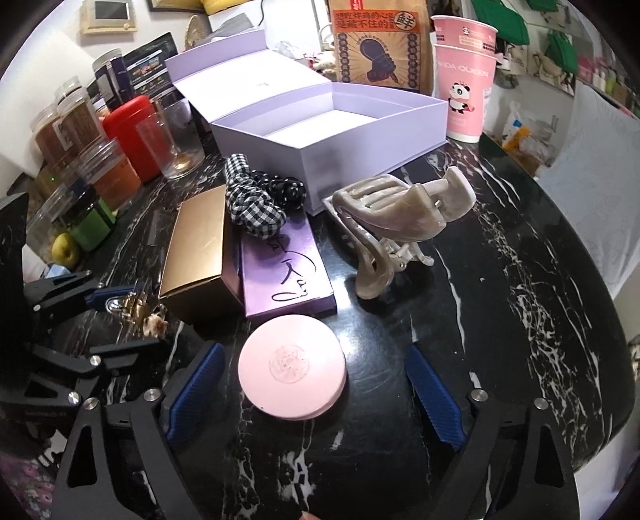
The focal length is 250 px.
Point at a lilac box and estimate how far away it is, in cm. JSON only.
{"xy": [296, 123], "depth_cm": 34.6}
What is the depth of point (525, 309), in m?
0.115
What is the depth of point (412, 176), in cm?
21.4
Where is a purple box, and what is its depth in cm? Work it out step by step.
Position in the image: (285, 279)
Opposite edges: (243, 278), (321, 259)
Span in the image = √((321 − 243)² + (278 − 259)²) = 80 px
Actual span ≈ 4.9 cm
Depth = focal length × actual span ÷ span in the image = 250 × 4.9 ÷ 80 = 15.3 cm
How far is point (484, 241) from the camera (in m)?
0.153
